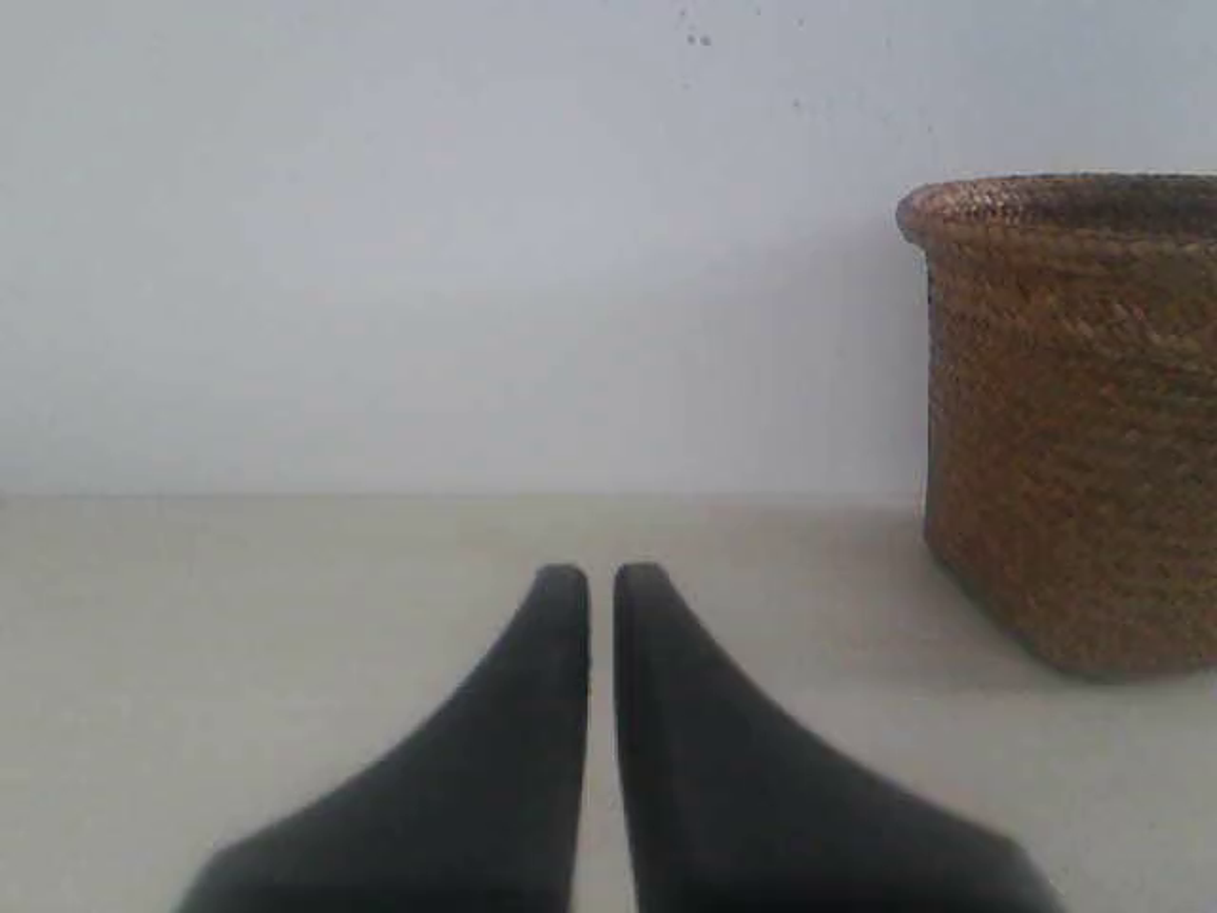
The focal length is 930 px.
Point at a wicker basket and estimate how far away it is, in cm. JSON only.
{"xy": [1075, 421], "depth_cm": 45.2}
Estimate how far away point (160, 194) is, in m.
0.63
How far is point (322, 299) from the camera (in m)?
0.65
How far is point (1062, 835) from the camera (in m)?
0.39
